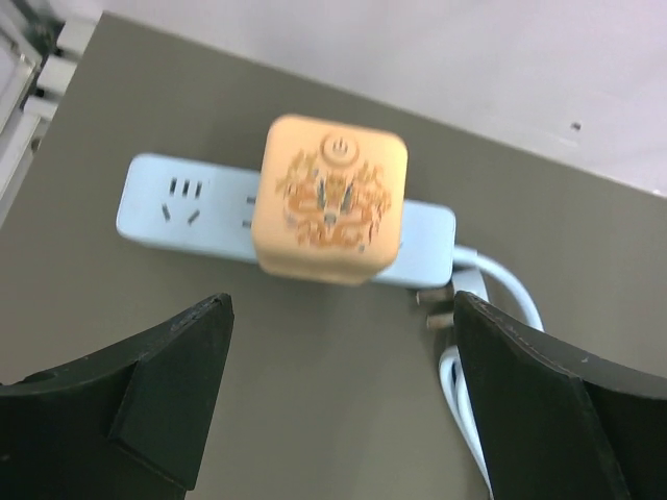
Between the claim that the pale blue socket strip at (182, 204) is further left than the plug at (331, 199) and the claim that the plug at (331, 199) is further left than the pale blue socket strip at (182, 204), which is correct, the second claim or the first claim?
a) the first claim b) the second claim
a
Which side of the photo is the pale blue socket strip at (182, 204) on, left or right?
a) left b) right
a
